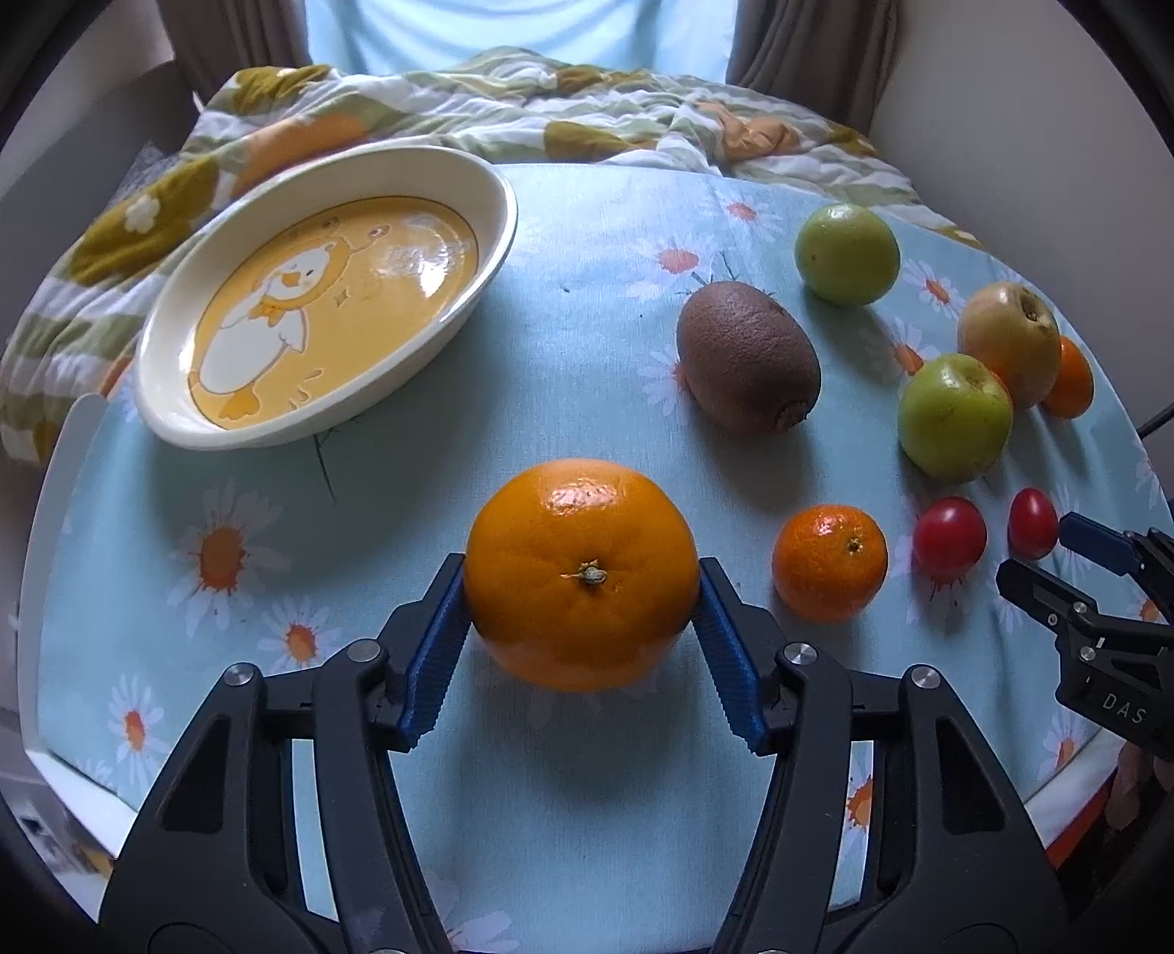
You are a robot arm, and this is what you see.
Operator: Sweeping your eyes across this photo in one direction, from which side, left or right, should you start so that the kiwi is seen before the small red fruit located at (952, 531)? Format: JSON
Robot: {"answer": "left"}
Operator: If your gaze crosses the photo side to side and lands on the orange located at (580, 558) later than the small red fruit located at (952, 531), which edge is it heading toward, right or left? Format: JSON
Robot: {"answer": "left"}
Operator: Consider two claims. First: the orange located at (580, 558) is farther from the lens than the kiwi. Second: the kiwi is farther from the lens than the orange located at (580, 558). Which one is wrong, the second claim or the first claim? Format: JSON
Robot: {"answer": "the first claim"}
Operator: Sorting the orange located at (580, 558) and the kiwi by pixel row counted from the top, largest first, which ends up first in the list: the orange located at (580, 558) or the kiwi? Format: JSON
Robot: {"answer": "the orange"}
